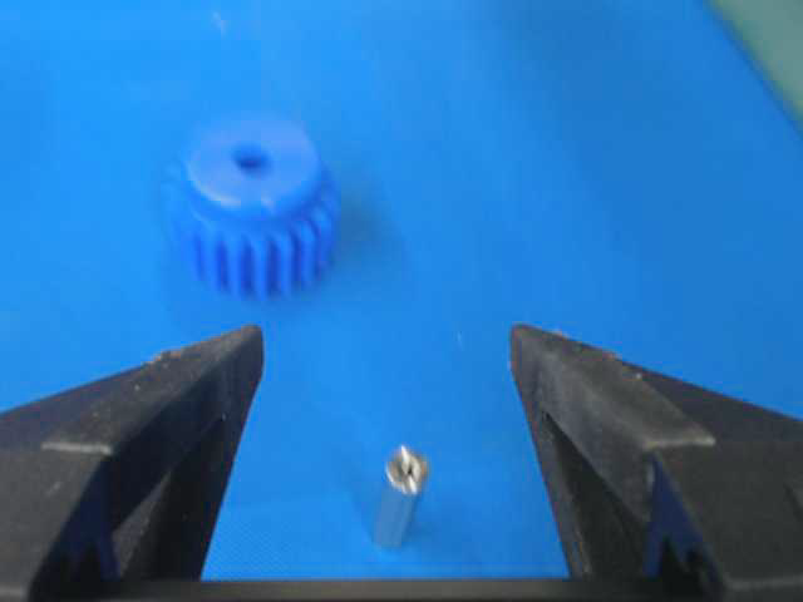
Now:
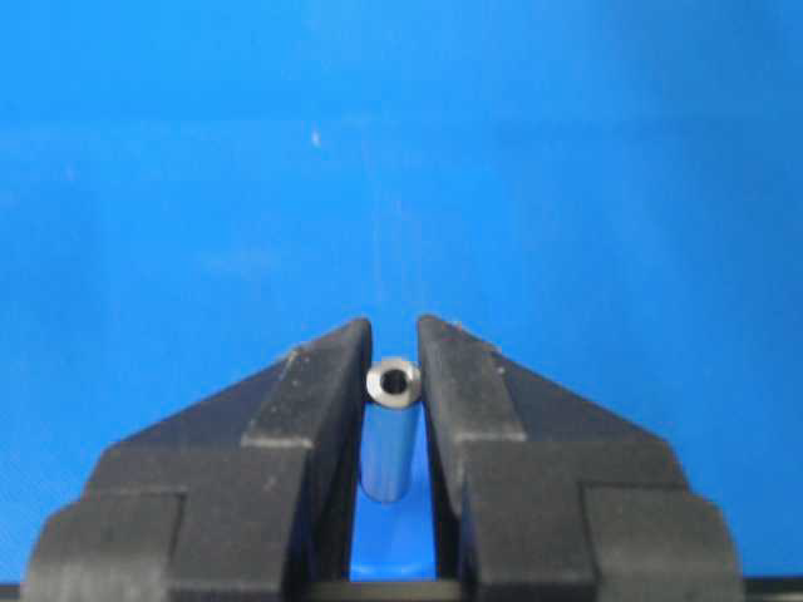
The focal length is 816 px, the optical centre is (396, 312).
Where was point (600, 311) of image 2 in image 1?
[413, 118]
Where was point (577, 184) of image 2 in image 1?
[400, 44]
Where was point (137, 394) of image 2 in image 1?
[73, 165]
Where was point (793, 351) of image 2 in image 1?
[553, 141]
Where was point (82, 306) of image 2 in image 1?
[33, 115]
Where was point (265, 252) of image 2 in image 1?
[168, 83]
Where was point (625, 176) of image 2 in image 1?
[436, 39]
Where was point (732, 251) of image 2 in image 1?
[512, 84]
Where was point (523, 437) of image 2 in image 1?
on the gripper
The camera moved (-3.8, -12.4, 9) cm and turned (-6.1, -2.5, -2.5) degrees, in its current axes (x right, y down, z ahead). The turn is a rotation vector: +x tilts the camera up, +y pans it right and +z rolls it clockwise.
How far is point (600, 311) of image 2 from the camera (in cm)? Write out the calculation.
Match in image 1: (413, 118)
Lens distortion: small
Corrected for the turn = (413, 118) rotated by (6.1, 2.5, 2.5) degrees = (460, 25)
Disparity in y = 25 - 311 = -286 px
Pixels from centre = 25 - 312 = -287 px
Depth = (focal length * move down - pixels from centre * move ahead) / disparity = (816 * (-12.4) - (-287) * 9) / (-286) = (-10118.4 - (-2583)) / (-286) = -7535.4 / (-286) = 26.3 cm
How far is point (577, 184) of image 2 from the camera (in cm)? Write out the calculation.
Match in image 1: (400, 44)
Lens distortion: small
Corrected for the turn = (400, 44) rotated by (6.1, 2.5, 2.5) degrees = (451, -55)
Disparity in y = -55 - 184 = -239 px
Pixels from centre = -55 - 312 = -367 px
Depth = (focal length * move down - pixels from centre * move ahead) / disparity = (816 * (-12.4) - (-367) * 9) / (-239) = (-10118.4 - (-3303)) / (-239) = -6815.4 / (-239) = 28.5 cm
